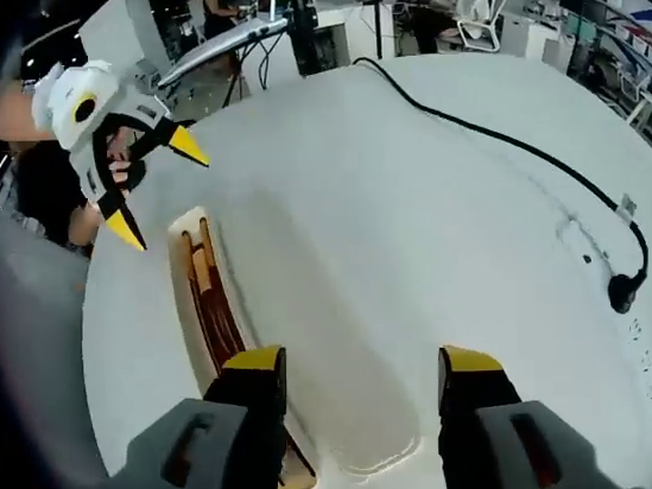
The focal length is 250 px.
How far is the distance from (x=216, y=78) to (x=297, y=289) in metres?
3.839

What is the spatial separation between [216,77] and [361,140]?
3.775 meters

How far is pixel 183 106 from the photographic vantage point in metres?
2.437

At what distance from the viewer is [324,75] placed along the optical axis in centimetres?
38.8

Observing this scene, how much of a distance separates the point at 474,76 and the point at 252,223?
17.44 inches

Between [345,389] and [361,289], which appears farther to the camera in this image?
[361,289]

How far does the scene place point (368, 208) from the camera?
0.206m

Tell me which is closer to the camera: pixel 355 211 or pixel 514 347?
pixel 514 347

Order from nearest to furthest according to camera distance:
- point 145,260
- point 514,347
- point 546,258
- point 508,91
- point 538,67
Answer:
1. point 514,347
2. point 546,258
3. point 145,260
4. point 508,91
5. point 538,67

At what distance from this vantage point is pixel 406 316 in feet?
0.505

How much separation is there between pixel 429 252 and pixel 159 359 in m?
0.249

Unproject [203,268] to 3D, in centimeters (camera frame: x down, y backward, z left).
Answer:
(2.2, -20.7, 11.1)

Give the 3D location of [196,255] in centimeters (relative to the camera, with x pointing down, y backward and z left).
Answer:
(1.1, -21.8, 12.4)

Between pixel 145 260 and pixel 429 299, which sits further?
pixel 145 260

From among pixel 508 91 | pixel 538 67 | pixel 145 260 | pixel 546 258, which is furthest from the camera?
pixel 538 67

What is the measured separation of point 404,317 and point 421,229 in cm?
7.1

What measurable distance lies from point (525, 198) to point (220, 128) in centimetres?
42.7

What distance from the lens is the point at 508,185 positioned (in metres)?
0.187

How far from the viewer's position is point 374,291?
168 mm

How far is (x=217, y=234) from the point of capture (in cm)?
22.8

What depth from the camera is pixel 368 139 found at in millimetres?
255

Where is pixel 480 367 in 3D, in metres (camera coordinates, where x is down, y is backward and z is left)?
(0.048, -0.074, -0.057)

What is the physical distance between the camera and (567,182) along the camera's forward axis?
172 mm
